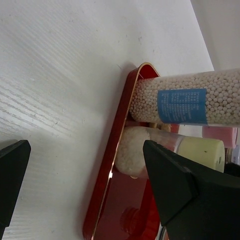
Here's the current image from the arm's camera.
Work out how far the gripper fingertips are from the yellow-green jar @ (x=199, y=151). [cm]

10.8

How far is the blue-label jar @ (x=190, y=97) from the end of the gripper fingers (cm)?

12.4

